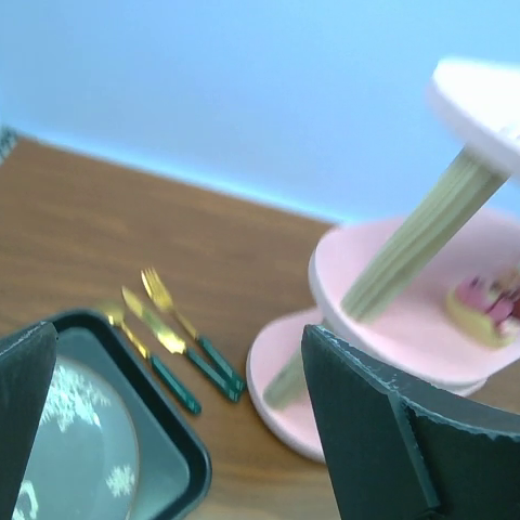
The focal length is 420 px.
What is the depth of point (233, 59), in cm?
61.6
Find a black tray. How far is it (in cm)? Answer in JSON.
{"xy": [174, 479], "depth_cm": 39.7}
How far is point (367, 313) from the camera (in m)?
0.32
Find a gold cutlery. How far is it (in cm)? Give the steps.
Pixel: (157, 291)
Endpoints: (142, 271), (240, 391)
Size in the image = sqrt((240 - 142)^2 + (391 - 271)^2) = 155 px
True size: about 20.1 cm
Depth = focal length * true size / size in the image = 420 * 20.1 / 155 = 54.5 cm
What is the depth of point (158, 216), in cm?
65.9
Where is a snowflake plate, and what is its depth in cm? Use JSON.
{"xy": [82, 466], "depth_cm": 37.4}
